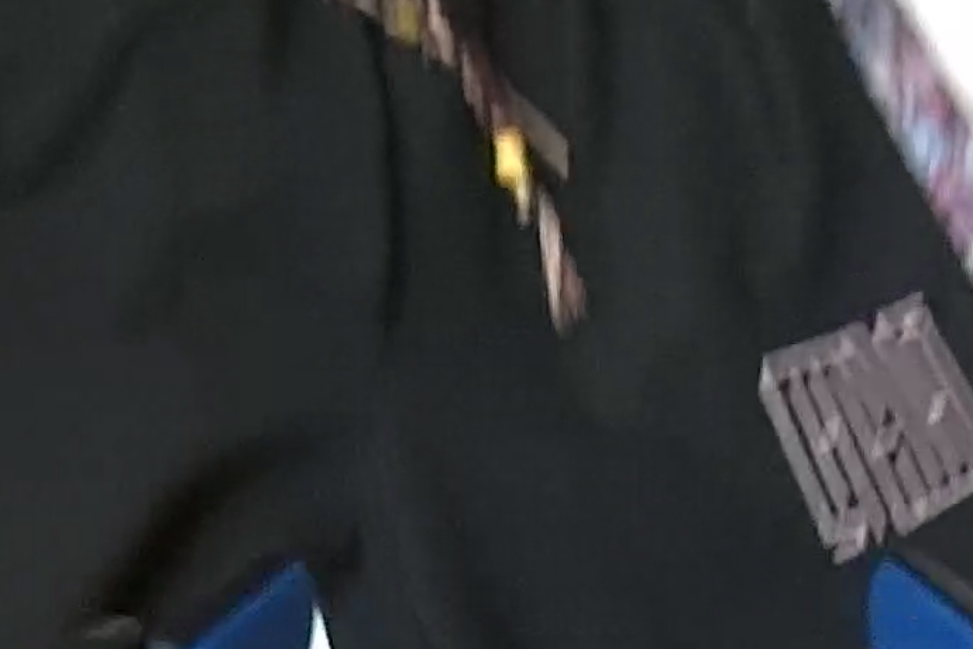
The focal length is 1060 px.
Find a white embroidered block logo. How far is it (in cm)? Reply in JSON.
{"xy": [884, 435], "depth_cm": 35.9}
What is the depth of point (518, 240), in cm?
35.2
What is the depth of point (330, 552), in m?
0.31
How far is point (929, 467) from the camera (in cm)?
35.8
